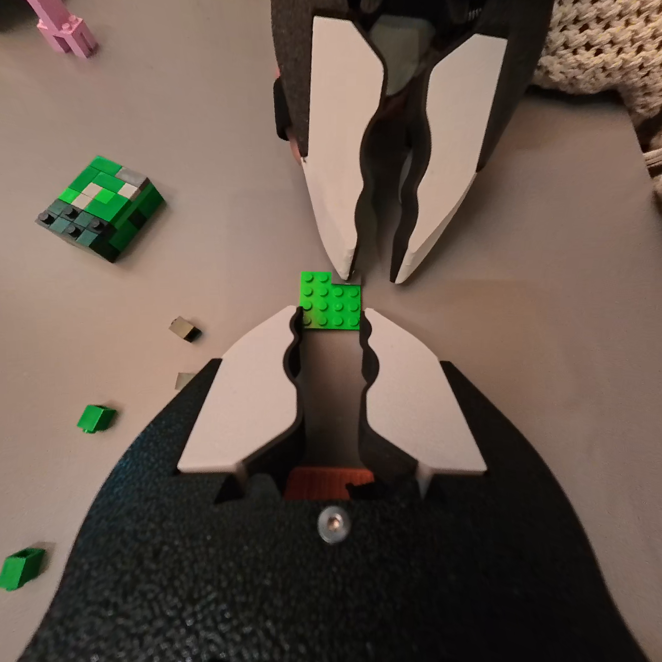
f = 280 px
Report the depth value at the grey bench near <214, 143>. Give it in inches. Around 7.0 in
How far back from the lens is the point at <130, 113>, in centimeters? Around 18.1 cm
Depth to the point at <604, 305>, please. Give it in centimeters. Around 15.4 cm
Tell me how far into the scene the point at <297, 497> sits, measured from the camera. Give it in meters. Around 0.119 m
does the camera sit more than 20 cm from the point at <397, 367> No
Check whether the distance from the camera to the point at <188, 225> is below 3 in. No
